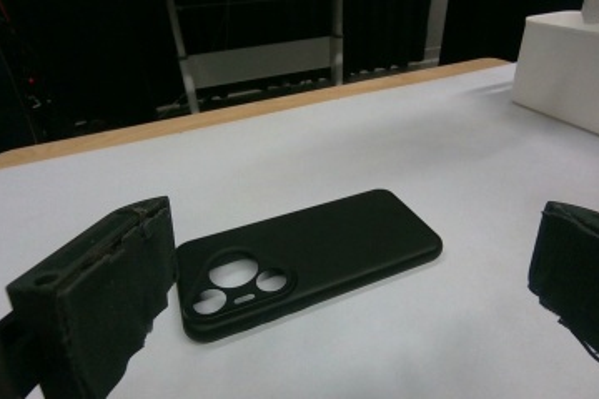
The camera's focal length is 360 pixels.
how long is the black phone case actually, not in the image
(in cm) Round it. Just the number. 16
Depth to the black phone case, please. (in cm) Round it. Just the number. 23
